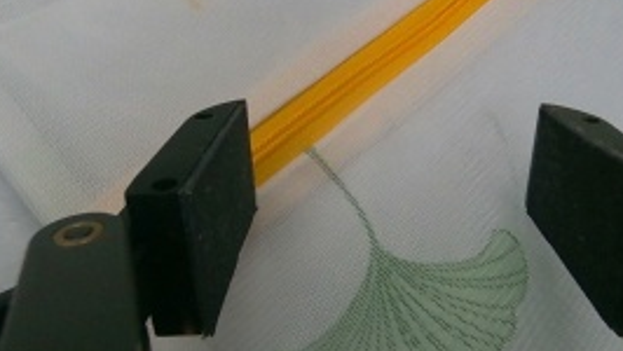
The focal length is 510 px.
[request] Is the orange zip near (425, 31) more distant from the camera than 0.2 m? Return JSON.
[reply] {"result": false}
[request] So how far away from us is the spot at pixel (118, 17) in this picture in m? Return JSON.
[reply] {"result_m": 0.134}
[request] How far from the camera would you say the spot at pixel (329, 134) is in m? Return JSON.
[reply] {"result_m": 0.120}
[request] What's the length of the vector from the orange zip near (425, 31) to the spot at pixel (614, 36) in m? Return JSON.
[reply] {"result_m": 0.052}
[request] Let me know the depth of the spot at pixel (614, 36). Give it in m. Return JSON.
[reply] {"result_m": 0.128}
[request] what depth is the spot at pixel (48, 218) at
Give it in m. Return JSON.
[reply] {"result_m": 0.114}
